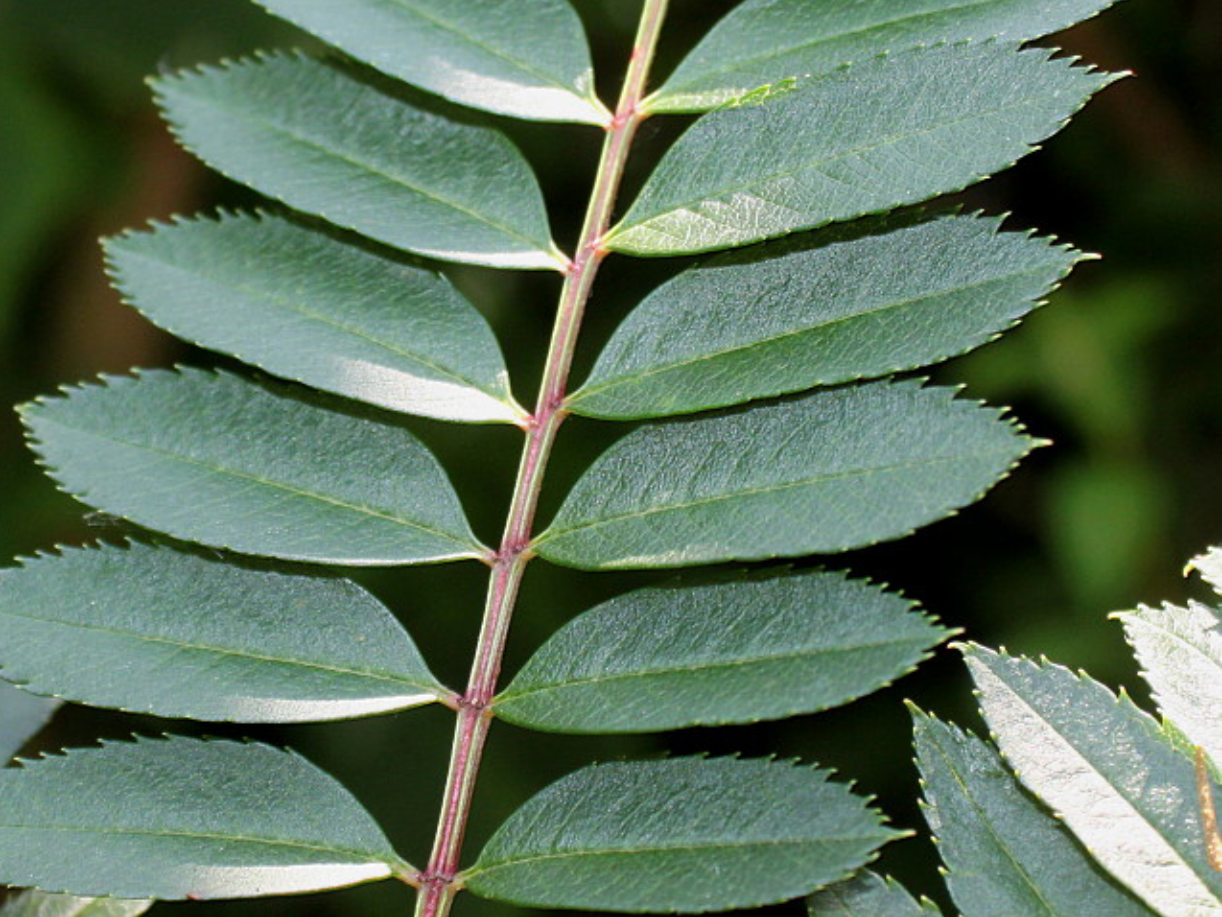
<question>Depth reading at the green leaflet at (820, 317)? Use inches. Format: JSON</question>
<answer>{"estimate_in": 7.6}</answer>
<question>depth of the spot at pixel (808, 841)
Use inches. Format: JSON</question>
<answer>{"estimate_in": 7.1}</answer>
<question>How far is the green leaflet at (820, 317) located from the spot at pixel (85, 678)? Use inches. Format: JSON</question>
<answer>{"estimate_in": 2.3}</answer>
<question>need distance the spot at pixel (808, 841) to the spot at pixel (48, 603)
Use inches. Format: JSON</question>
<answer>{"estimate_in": 2.2}</answer>
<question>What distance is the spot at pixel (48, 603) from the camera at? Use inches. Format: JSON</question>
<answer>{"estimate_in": 7.7}</answer>
